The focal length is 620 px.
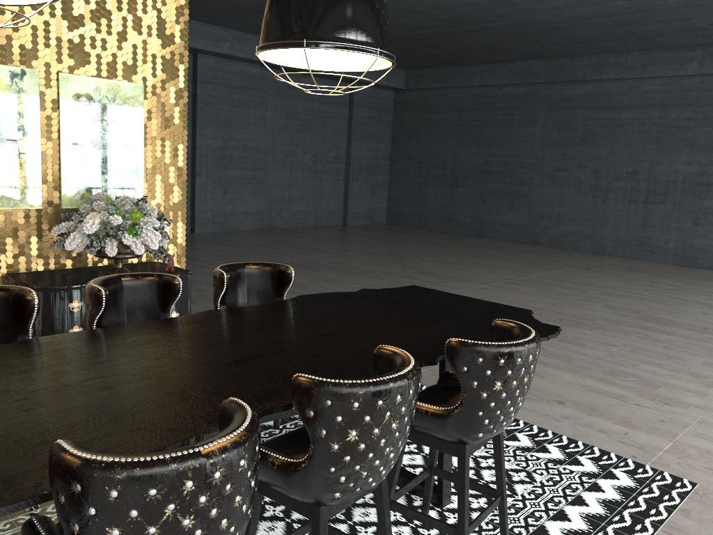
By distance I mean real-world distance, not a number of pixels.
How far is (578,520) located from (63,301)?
367cm

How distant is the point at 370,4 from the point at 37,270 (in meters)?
3.82

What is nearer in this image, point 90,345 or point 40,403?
point 40,403

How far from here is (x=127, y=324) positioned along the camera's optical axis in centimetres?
292

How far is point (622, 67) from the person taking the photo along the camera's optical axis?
1308 centimetres

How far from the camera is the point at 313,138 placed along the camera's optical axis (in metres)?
15.9

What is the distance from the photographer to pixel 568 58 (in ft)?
45.5

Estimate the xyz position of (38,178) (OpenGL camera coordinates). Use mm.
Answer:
(-2512, 652, -4880)

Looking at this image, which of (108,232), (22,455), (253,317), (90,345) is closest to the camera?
(22,455)

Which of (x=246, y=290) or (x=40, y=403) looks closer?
(x=40, y=403)

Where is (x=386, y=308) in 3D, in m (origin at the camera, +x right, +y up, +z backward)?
(0.17, -0.27, -3.53)

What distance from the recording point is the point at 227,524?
1449 mm

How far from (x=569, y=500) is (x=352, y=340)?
5.12ft

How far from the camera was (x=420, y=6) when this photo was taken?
10.2 metres

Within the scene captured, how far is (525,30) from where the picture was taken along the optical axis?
11477 millimetres

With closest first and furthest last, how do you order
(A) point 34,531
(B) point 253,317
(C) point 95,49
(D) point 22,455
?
(A) point 34,531, (D) point 22,455, (B) point 253,317, (C) point 95,49

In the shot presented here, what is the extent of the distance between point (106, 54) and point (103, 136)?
0.68 m

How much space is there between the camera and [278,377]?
2322 millimetres

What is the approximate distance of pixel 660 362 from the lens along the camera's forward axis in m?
5.95

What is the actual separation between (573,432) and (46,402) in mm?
3421

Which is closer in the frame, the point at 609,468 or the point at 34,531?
the point at 34,531

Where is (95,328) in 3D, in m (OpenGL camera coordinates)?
(-1.25, -0.32, -2.96)

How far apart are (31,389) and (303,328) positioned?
4.14ft
